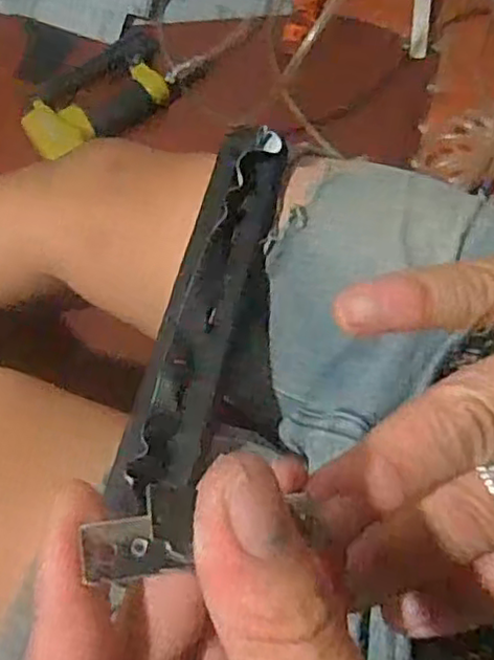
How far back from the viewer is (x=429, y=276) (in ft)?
0.649

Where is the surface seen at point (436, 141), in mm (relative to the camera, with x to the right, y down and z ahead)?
(206, -212, 755)

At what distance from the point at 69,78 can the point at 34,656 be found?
729 mm

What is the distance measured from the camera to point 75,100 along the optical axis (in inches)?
30.02

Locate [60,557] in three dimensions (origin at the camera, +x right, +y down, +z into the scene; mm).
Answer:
(-44, 50, 161)

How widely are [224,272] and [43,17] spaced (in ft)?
1.802

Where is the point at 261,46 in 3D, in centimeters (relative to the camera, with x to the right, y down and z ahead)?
(1.9, -34.5, 77.5)

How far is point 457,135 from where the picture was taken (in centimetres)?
75.0

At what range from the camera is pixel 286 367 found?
0.471 metres

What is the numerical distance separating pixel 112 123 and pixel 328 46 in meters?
0.288

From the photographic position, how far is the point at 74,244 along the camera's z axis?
1.650 feet

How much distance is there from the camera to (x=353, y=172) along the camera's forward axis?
0.479 m

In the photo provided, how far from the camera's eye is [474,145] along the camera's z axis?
0.757 m

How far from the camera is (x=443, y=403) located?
20.0cm

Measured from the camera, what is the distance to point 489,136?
75.7 cm

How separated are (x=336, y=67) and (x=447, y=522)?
0.712 metres
